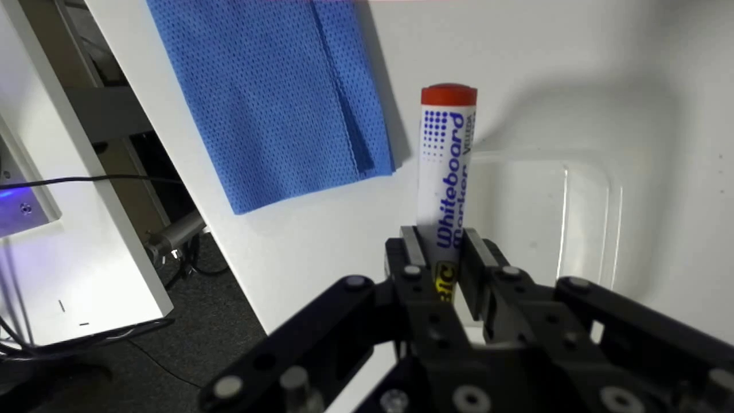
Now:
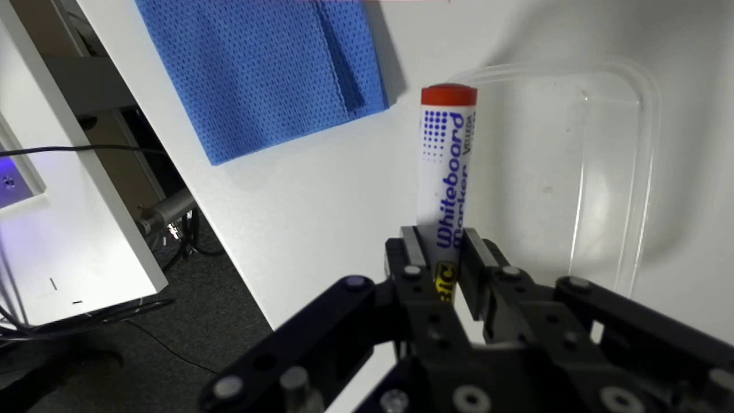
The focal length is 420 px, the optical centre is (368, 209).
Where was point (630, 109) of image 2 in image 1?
[604, 180]
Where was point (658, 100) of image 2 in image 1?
[627, 173]
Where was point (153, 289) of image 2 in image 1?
[159, 312]
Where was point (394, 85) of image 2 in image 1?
[401, 152]
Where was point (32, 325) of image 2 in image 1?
[37, 345]
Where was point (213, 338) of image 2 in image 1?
[203, 354]
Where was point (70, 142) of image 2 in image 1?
[87, 172]
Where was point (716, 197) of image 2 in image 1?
[678, 256]
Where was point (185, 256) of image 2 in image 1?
[184, 276]
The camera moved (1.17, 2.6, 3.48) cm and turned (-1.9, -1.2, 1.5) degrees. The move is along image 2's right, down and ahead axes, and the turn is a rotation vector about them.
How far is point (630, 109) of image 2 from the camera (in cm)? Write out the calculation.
Match in image 1: (604, 180)
Lens distortion: small
With the camera's turn undone = (604, 180) rotated by (1.9, 1.2, -1.5) degrees = (615, 159)
Disparity in y = 159 − 109 = 50 px
Pixels from centre = 159 − 209 = -50 px
Depth = (focal length × move down − pixels from centre × move ahead) ÷ disparity = (420 × 2.6 − (-50) × 3.48) ÷ 50 = (1092 − (-174)) ÷ 50 = 1266 ÷ 50 = 25.3 cm
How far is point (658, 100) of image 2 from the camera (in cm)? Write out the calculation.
Match in image 1: (627, 173)
Lens distortion: small
With the camera's turn undone = (627, 173) rotated by (1.9, 1.2, -1.5) degrees = (639, 151)
Disparity in y = 151 − 100 = 51 px
Pixels from centre = 151 − 209 = -58 px
Depth = (focal length × move down − pixels from centre × move ahead) ÷ disparity = (420 × 2.6 − (-58) × 3.48) ÷ 51 = (1092 − (-201.84)) ÷ 51 = 1293.84 ÷ 51 = 25.4 cm
